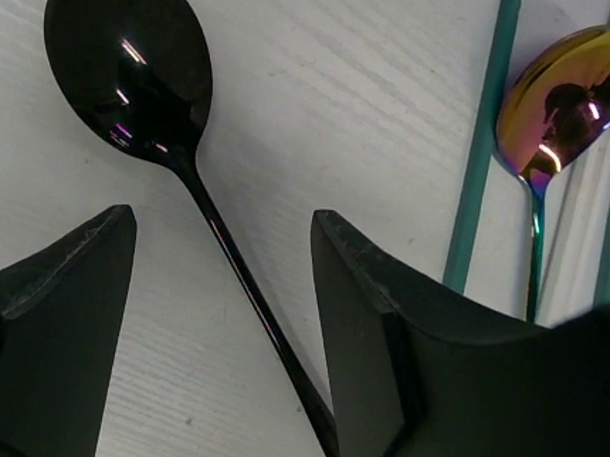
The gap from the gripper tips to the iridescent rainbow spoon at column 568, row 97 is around 99 millimetres.
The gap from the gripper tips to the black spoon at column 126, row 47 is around 51 millimetres.
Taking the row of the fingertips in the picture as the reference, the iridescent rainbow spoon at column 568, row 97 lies above it.
